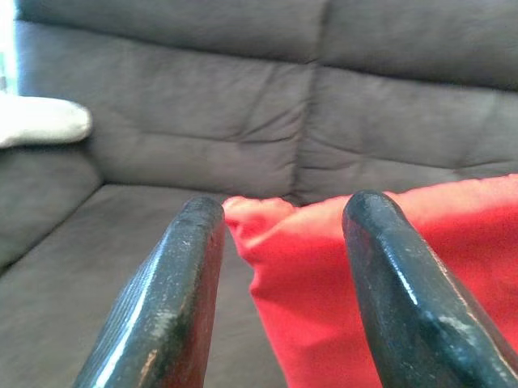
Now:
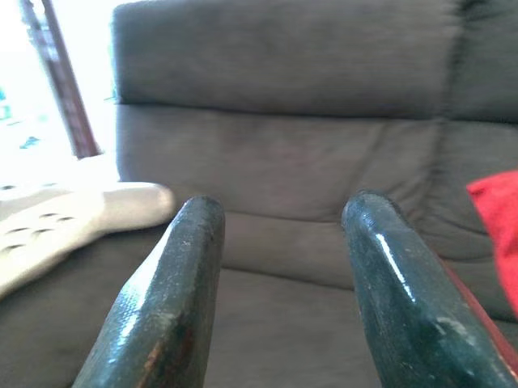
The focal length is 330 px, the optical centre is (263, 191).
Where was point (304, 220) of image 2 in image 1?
[213, 139]
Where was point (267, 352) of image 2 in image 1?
hidden
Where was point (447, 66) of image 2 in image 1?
[319, 23]
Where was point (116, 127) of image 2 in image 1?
[18, 46]
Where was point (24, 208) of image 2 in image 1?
out of view
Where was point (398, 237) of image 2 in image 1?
on the gripper
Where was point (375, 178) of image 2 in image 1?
[269, 106]
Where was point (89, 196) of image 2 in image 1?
[3, 103]
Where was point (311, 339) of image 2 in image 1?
hidden
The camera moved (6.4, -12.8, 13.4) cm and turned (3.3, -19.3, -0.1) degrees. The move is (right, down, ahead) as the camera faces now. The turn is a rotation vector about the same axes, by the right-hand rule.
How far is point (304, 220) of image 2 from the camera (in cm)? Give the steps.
Same point in image 1: (213, 139)
Lens distortion: small
Without the rotation = (213, 139) rotated by (-3.3, 19.3, 0.1) degrees = (325, 158)
Disparity in y = 158 - 220 = -62 px
Pixels from centre = 158 - 191 = -33 px
Depth = (focal length * move down - pixels from centre * move ahead) / disparity = (330 * (-12.8) - (-33) * 13.4) / (-62) = (-4224 - (-442.2)) / (-62) = -3781.8 / (-62) = 61.0 cm
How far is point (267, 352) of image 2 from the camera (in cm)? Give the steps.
Same point in image 1: hidden, so can't triangulate
Depth by eye: about 48.3 cm
